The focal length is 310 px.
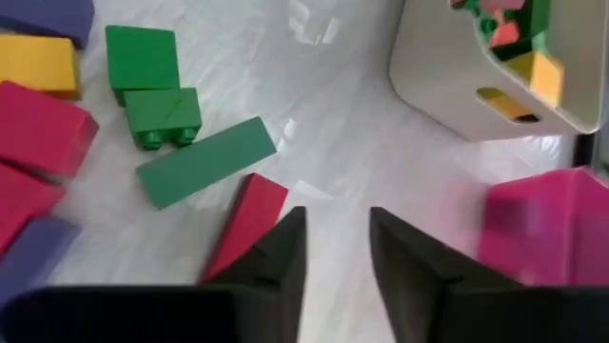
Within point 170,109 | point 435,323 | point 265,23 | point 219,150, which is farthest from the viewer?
point 265,23

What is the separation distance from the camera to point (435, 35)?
7.77 inches

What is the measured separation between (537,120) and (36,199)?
0.292 metres

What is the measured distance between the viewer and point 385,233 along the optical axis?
86 mm

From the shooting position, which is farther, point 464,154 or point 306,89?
point 464,154

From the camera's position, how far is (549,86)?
0.201 metres

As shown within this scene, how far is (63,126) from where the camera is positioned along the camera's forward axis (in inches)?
5.02

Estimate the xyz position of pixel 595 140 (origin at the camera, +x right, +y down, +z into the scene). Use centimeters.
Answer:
(33.7, -3.5, 35.3)

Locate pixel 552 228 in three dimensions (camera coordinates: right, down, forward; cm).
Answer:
(18.1, 4.1, 22.1)

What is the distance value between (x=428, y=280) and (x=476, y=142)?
0.872 ft

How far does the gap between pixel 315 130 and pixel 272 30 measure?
72mm

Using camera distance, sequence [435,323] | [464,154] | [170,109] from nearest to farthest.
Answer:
[435,323] → [170,109] → [464,154]

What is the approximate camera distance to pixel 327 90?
22.2cm

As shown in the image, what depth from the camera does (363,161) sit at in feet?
0.752

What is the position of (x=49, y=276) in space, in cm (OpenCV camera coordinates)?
(-12.0, 5.0, 14.4)

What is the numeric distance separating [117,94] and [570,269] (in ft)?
1.317

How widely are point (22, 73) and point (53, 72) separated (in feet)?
0.036

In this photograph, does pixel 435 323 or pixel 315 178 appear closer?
pixel 435 323

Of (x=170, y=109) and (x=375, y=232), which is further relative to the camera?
(x=170, y=109)

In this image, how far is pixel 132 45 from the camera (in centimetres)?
14.2

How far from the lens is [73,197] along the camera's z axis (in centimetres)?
15.1

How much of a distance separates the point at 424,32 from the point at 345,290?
18.4 centimetres

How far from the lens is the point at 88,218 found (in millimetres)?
154
